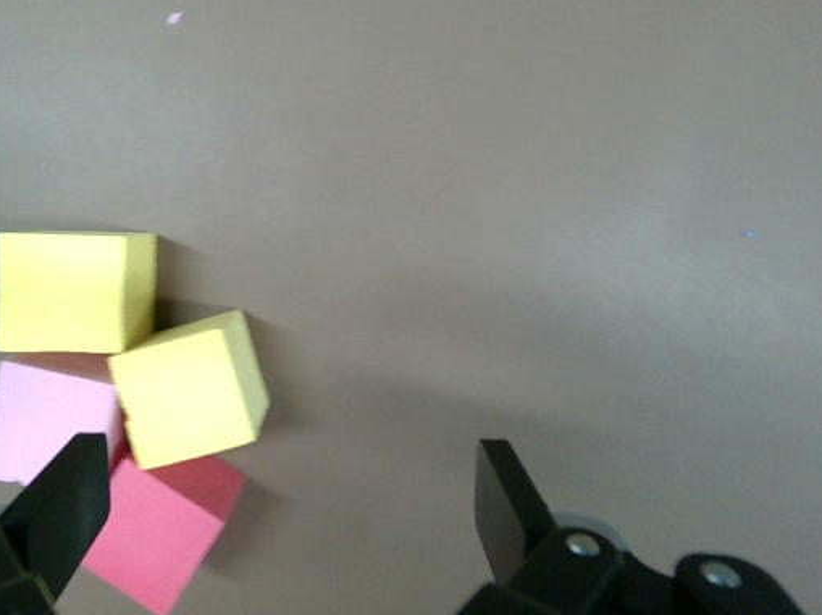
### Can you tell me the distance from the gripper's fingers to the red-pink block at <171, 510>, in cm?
18.2 centimeters

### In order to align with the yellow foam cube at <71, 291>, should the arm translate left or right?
Left

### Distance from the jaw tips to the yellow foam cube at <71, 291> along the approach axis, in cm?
14.9 centimeters

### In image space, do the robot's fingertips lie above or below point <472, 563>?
Above

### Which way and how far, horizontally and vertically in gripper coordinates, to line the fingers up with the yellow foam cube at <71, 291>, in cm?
Left 12.0 centimeters, then up 2.1 centimeters

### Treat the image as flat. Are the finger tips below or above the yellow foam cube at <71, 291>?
Below

